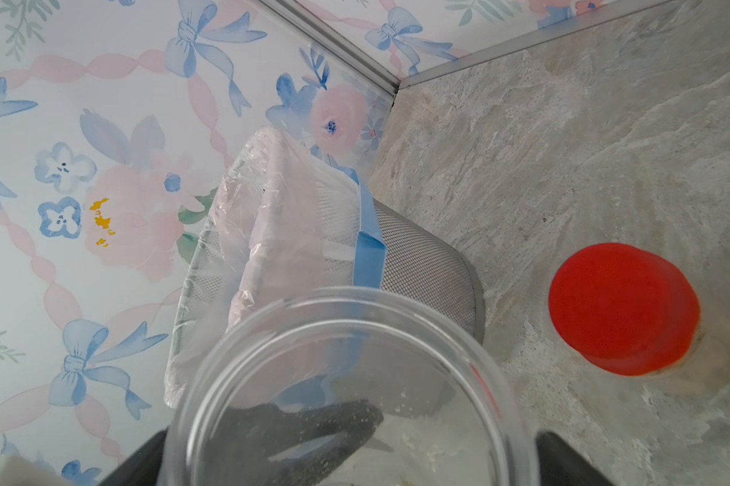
Prompt: Along the gripper's pointing direction, how far is the fingertip plane from the red lid? Give it in inches. Just the number.
Response: 4.3

Prompt: Determine whether the red lid is positioned to the right of the gripper in the frame.
Response: yes

